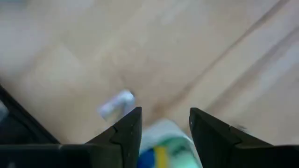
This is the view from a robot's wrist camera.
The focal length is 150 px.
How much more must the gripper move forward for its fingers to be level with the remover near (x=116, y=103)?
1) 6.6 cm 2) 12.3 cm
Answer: 2
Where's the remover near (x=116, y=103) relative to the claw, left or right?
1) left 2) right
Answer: 1
